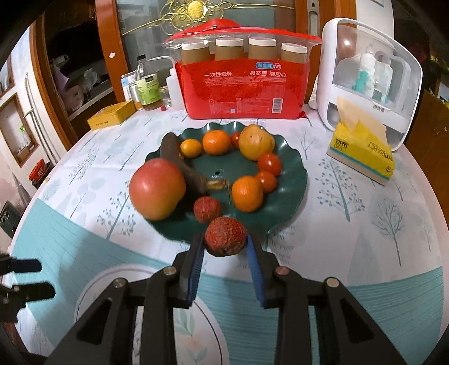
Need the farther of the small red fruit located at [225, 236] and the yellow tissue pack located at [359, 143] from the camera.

The more distant is the yellow tissue pack.

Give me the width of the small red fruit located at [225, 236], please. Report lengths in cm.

Close to 2.9 centimetres.

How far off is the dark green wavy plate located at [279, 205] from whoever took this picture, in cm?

Approximately 19.4 centimetres.

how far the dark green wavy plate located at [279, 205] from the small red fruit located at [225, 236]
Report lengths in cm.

My estimate is 10.7 centimetres.

